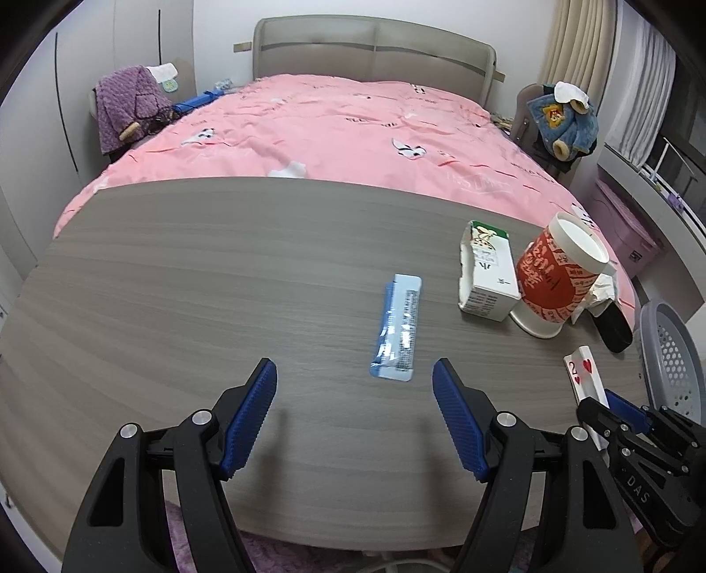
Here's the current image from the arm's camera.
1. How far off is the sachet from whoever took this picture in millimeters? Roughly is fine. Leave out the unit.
167
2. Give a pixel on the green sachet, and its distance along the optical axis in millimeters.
Green sachet not found.
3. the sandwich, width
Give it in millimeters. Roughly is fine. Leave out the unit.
No sandwich in this image.
